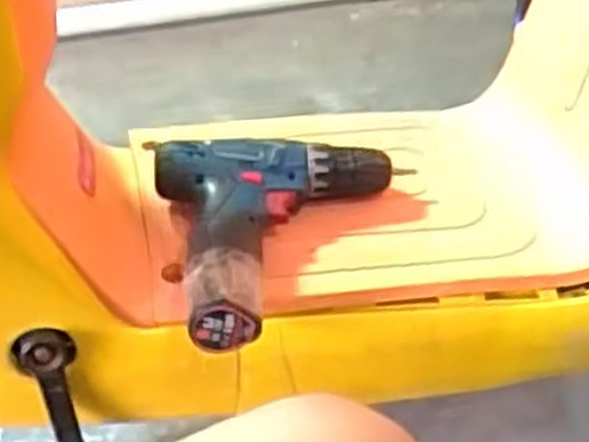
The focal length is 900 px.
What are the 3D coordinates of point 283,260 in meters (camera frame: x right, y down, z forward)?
(-0.007, 0.030, 0.673)

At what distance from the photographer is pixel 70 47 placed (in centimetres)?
139.7

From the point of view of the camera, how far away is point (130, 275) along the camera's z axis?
0.657 m

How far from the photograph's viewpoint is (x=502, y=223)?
2.343 ft

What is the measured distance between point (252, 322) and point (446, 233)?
0.642 feet

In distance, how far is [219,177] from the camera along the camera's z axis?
68.6 cm

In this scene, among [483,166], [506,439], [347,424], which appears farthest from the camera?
[506,439]

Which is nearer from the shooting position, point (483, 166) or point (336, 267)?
point (336, 267)

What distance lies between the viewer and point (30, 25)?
1.878ft

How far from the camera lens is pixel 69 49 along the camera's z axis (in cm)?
139.8

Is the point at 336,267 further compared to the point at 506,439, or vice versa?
the point at 506,439

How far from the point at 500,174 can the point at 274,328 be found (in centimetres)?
24.9

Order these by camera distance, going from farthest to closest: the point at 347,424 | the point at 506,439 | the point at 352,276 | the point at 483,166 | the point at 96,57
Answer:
the point at 96,57 → the point at 506,439 → the point at 483,166 → the point at 352,276 → the point at 347,424

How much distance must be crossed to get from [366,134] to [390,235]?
0.517ft

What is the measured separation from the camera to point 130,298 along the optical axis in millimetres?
650

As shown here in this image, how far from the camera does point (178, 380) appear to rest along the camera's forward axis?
658 mm

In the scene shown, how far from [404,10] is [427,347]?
955 mm

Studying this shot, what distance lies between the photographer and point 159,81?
1.353 m

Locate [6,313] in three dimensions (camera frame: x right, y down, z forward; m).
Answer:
(-0.183, 0.060, 0.603)

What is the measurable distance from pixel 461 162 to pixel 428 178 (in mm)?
50

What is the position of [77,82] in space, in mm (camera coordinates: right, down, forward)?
(-317, -203, 1378)

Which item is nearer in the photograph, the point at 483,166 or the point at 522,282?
the point at 522,282

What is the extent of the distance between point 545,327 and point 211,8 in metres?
0.867
